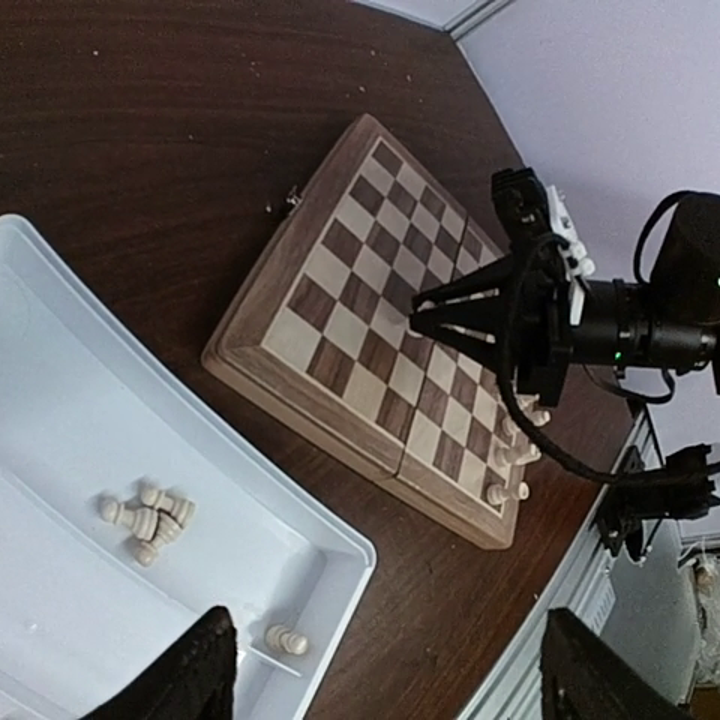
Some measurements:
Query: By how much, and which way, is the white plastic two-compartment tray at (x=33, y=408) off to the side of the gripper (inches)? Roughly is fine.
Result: For the white plastic two-compartment tray at (x=33, y=408): 7 inches left.
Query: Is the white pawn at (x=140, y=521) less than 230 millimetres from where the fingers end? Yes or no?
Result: Yes
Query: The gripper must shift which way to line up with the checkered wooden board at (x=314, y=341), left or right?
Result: Pretty sure it's left.
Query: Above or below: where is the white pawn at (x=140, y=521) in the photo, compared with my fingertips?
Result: The white pawn at (x=140, y=521) appears above the fingertips in the photo.
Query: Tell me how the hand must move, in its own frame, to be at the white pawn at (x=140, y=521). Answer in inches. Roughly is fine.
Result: Measured from the fingertips in gripper coordinates, the white pawn at (x=140, y=521) lies 5 inches left, 3 inches down and 4 inches forward.
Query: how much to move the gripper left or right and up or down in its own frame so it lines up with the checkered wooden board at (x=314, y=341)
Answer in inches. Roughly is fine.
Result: To center the checkered wooden board at (x=314, y=341) on the tool axis, the gripper moves 2 inches left and 1 inch down.
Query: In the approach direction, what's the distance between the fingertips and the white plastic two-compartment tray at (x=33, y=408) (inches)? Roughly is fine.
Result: Roughly 5 inches.
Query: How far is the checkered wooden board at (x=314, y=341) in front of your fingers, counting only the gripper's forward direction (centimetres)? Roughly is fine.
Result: 23 centimetres more.
